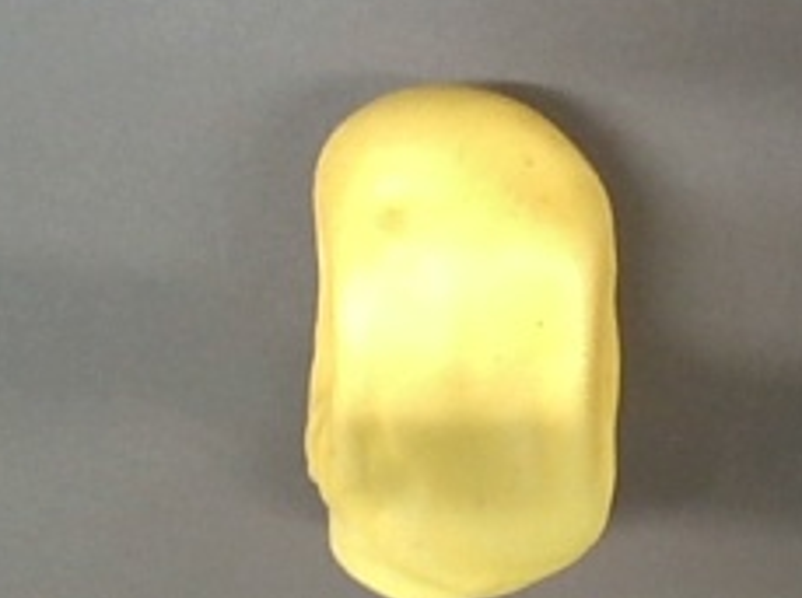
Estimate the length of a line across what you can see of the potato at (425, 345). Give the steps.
Real span: about 4.8 cm
Opposite edges: (312, 342), (616, 351)
Span in pixels = sqrt((616 - 312)^2 + (351 - 342)^2) = 304 px
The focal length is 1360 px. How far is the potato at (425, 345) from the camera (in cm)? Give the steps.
Depth = focal length * real span / span in pixels = 1360 * 4.8 / 304 = 21.5 cm
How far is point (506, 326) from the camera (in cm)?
20.7
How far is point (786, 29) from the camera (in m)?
0.239
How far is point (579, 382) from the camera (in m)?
0.212
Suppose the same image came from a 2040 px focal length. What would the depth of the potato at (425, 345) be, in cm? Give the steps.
Depth = focal length * real span / span in pixels = 2040 * 4.8 / 304 = 32.2 cm
